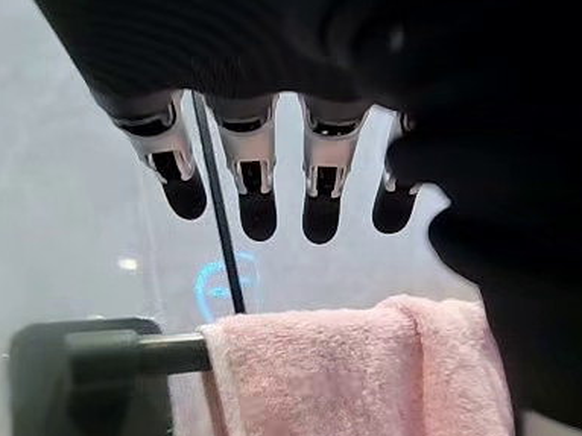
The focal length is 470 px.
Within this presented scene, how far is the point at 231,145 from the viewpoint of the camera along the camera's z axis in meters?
0.144

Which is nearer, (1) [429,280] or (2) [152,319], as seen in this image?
(2) [152,319]

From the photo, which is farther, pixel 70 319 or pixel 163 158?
pixel 70 319

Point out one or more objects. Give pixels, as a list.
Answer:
- wall rail (158, 353)

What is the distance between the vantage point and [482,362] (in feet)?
0.800

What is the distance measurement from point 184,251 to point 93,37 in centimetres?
20.7

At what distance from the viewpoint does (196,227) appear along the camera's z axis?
0.966 ft

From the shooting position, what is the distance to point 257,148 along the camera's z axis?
14.6cm

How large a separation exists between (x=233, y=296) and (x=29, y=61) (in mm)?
190

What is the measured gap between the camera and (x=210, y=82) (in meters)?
0.088

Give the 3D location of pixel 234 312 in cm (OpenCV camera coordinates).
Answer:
(-3.3, 5.5, 27.0)

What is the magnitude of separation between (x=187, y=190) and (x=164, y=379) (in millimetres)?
115

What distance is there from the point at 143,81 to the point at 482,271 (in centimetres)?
6.7

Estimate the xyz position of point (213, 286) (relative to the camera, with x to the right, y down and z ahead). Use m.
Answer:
(-0.045, 0.040, 0.275)

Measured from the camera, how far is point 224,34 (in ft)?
0.251

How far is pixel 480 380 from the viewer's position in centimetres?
23.7

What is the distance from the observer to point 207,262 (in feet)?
0.928

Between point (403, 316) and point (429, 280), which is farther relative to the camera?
point (429, 280)
